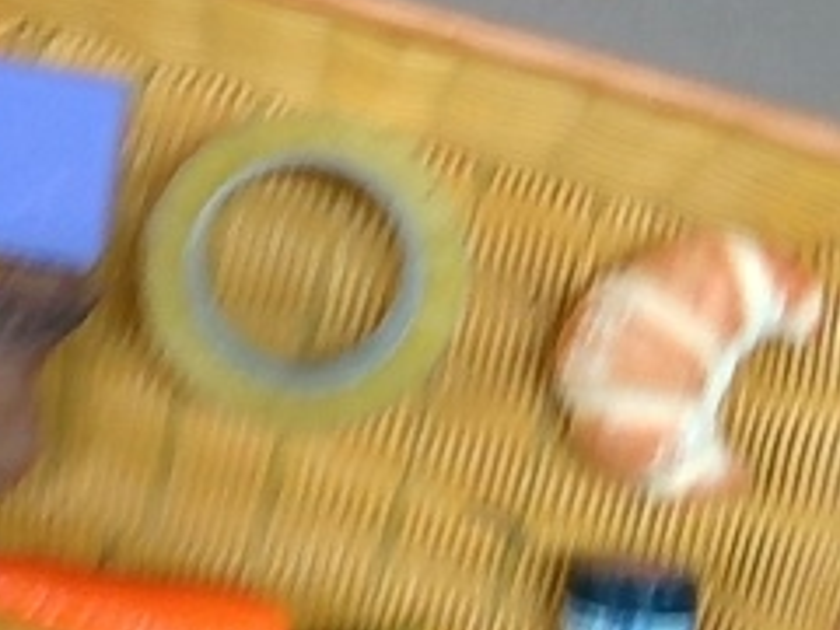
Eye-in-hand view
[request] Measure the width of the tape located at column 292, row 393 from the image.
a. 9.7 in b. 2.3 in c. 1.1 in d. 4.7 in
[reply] d
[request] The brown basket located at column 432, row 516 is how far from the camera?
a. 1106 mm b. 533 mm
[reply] b
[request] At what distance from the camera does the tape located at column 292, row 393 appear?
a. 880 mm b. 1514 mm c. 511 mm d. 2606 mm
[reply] c
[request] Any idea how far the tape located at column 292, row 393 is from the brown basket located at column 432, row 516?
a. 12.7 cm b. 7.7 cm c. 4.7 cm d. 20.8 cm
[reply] b
